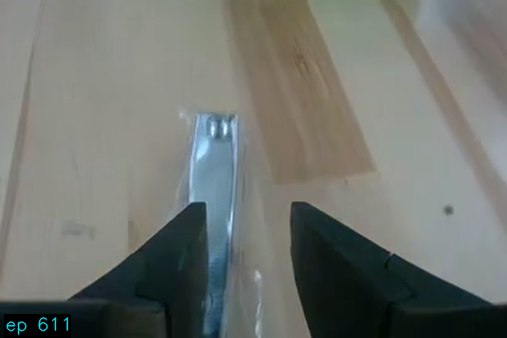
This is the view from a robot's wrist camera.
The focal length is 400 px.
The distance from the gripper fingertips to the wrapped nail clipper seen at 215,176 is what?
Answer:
2.8 cm
